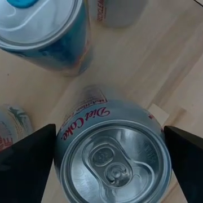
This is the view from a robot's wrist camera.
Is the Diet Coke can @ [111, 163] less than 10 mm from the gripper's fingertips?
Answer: no
